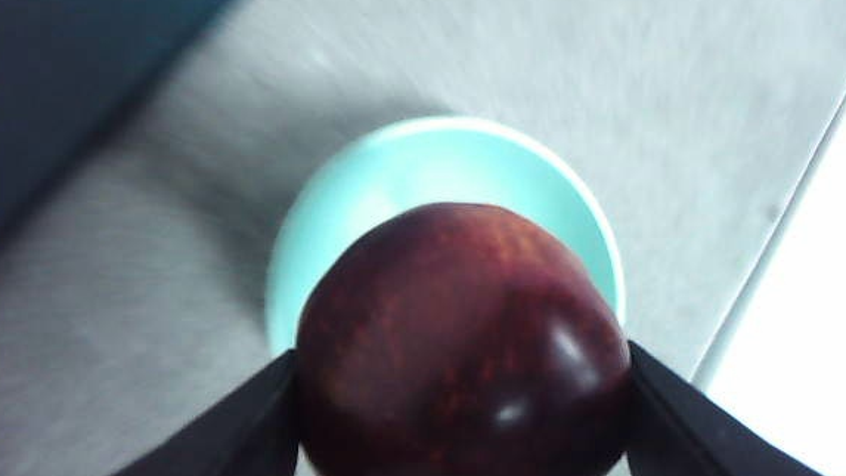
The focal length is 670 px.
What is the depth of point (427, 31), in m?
0.296
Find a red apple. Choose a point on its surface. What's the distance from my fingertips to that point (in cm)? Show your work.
Where the fingertips would meet: at (470, 364), depth: about 12.3 cm
Red apple: at (464, 361), depth: about 9.5 cm
Forward = object depth - fingertip depth = 9.5 - 12.3 = -2.8 cm
Right of the fingertips: about -0.1 cm
Down from the fingertips: about -0.7 cm
Distance = sqrt(forward^2 + right^2 + down^2) = sqrt((-2.8)^2 + (-0.1)^2 + (-0.7)^2) = 2.9 cm
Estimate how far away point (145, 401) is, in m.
0.245
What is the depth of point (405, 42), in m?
0.292
